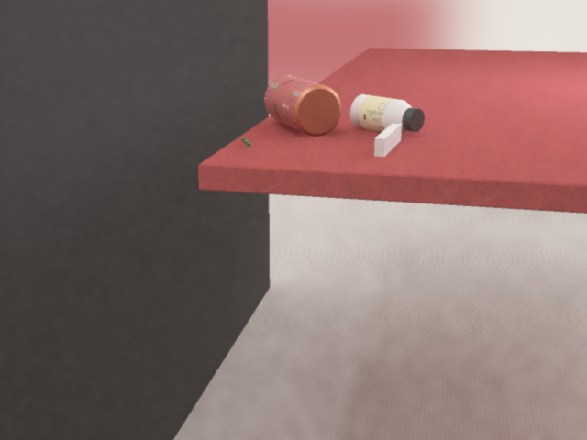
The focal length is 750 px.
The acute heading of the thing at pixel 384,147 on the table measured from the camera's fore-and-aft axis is 19°.
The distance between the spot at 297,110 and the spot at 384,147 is 5.7 inches.
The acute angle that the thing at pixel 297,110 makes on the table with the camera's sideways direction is 69°.
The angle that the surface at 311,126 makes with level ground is 89°.
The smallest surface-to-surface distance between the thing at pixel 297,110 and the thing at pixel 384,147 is 2.8 inches.
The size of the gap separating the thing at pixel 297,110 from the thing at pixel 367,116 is 1.1 inches.
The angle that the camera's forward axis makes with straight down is 72°.
